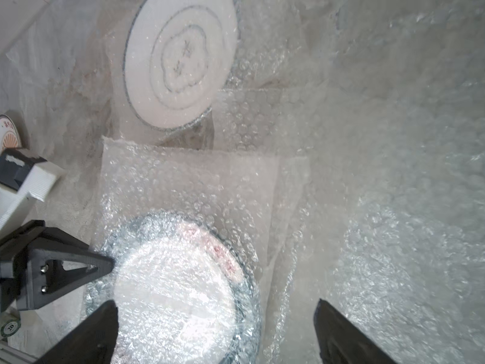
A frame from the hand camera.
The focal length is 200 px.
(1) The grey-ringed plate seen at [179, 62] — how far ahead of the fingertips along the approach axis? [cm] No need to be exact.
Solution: 26cm
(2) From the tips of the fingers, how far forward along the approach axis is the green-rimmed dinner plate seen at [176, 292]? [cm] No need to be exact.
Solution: 10cm
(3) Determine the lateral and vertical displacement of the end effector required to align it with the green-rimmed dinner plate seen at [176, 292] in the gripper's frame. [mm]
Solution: 49mm to the left and 128mm down
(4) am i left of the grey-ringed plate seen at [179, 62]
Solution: No
